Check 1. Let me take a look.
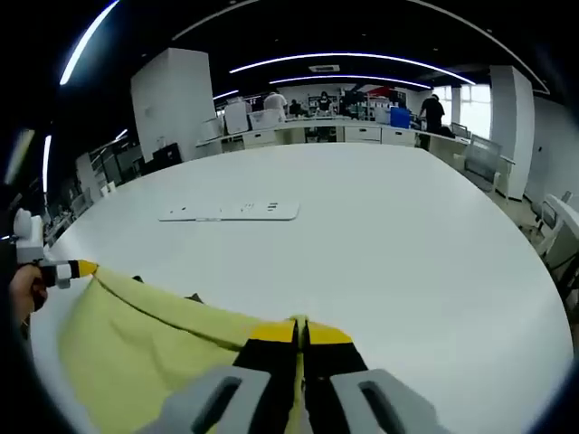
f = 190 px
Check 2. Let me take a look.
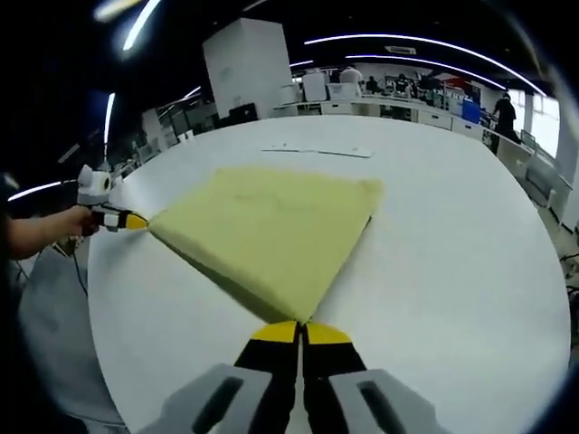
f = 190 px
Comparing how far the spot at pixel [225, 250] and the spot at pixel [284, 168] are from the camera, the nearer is the spot at pixel [225, 250].
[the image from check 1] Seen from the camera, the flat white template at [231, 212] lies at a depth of 30.1 cm.
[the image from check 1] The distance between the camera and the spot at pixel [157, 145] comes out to 193.9 cm.
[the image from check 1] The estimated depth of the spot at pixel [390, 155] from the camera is 54.0 cm.
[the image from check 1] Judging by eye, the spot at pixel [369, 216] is 25.3 cm from the camera.
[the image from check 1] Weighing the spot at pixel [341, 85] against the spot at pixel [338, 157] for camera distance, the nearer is the spot at pixel [338, 157].
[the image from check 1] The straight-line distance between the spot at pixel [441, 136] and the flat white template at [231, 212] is 239.4 cm.
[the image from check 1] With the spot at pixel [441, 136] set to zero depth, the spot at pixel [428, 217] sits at -128.0 cm.
